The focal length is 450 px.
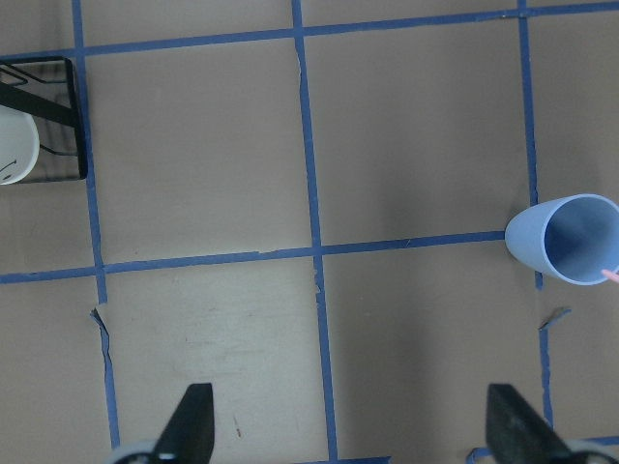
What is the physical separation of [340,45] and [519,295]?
333 mm

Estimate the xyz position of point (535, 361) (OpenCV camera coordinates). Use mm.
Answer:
(243, 143, 491)

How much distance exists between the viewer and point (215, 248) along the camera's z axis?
1.610ft

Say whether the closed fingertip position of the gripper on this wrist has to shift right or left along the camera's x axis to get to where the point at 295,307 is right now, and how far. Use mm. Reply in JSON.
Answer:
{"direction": "left", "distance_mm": 32}

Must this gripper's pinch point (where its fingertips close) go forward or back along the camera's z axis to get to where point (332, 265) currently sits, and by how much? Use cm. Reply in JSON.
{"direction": "forward", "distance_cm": 33.0}

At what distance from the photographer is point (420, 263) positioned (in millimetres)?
489

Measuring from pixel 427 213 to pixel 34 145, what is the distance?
39.6 centimetres

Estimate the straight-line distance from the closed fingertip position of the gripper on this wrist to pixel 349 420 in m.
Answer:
0.369

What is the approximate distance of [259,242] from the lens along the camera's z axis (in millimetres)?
490

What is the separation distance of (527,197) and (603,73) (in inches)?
6.08

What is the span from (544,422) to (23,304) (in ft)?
1.760

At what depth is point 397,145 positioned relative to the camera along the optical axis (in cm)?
48.5

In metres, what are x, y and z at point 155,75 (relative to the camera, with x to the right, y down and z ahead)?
(-0.172, -0.168, 0.484)

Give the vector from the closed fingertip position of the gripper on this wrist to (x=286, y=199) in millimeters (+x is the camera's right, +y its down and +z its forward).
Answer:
(-41, -93, 328)

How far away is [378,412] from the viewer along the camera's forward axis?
495 mm

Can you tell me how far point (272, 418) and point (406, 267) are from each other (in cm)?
22.4

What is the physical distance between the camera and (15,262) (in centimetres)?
49.3

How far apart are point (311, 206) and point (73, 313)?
289 mm

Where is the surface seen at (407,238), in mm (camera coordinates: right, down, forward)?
(102, 8, 488)

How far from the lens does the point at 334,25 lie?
48.1 cm

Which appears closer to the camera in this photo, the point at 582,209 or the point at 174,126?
the point at 582,209

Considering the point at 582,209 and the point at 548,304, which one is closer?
the point at 582,209

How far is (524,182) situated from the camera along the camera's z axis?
48.4 cm

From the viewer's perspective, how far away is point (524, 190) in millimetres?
485

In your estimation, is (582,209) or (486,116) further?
(486,116)
